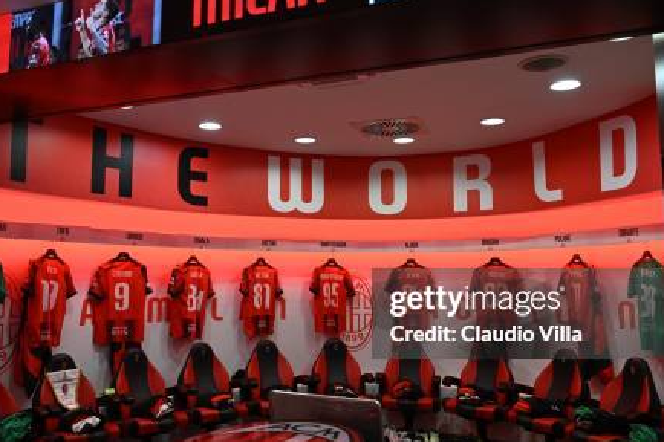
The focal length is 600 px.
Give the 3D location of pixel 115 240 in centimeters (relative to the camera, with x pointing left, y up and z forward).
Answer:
(192, -18, 523)

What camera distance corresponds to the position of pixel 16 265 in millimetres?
4717

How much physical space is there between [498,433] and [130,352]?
3473 millimetres

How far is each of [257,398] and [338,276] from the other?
153 cm

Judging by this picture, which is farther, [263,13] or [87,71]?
[87,71]

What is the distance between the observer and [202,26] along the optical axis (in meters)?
2.27

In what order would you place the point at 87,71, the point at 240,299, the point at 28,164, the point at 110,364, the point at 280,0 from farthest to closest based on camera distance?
the point at 240,299
the point at 110,364
the point at 28,164
the point at 87,71
the point at 280,0

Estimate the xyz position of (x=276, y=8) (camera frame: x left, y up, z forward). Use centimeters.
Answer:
(20, 77, 216)

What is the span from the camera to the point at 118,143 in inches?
203

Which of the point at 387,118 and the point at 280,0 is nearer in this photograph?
the point at 280,0

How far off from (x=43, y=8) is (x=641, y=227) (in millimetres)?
4563

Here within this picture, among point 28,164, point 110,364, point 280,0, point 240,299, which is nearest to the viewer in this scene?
point 280,0

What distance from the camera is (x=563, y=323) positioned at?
5679mm

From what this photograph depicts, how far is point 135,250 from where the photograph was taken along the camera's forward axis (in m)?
5.62

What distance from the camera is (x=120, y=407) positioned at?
186 inches

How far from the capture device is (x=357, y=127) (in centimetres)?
525

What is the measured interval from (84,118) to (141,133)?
1.86ft

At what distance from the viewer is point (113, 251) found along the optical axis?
5.43 meters

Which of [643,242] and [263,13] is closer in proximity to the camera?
[263,13]

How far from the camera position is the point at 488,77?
13.2 ft

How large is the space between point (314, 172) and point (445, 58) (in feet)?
12.8

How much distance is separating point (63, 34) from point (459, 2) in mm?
1656

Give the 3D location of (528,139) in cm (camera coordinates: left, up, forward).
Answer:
(-183, 76, 578)
